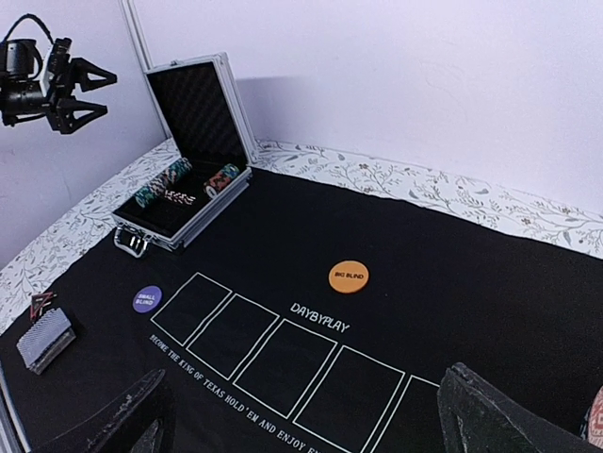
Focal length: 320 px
Query: Check the distance from my fingertips to the purple disc at [147, 299]. (Unit: cm) Answer in a sentence.
Result: That's about 37.9 centimeters.
Query: Sideways, where's the orange disc at [349, 276] compared to the fingertips? (Unit: cm) Tell me briefly.
Result: Best guess: 5.5 centimeters to the right.
Query: camera to the orange disc at [349, 276] distance pls
(Unit: cm) Tell me briefly.
Result: 38.2 centimeters.
